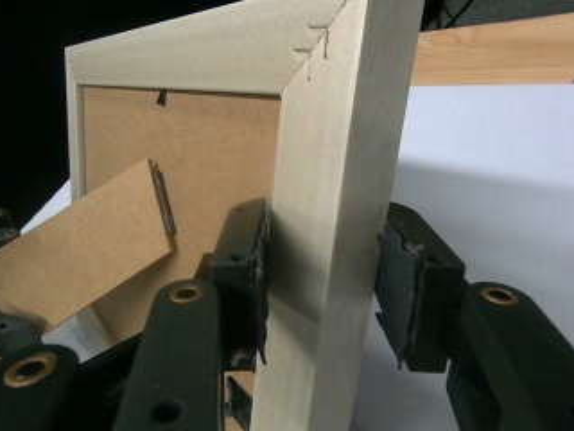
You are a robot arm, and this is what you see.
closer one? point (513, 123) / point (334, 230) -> Point (334, 230), I think.
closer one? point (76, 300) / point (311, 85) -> Point (311, 85), I think.
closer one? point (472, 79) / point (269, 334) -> Point (269, 334), I think.
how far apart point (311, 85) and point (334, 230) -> My estimate is 3.1 centimetres.
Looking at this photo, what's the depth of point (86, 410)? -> The depth is 5.9 centimetres.
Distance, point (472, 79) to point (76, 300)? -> I'd say 30.7 centimetres.
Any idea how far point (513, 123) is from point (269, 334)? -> Straight line: 20.6 centimetres.
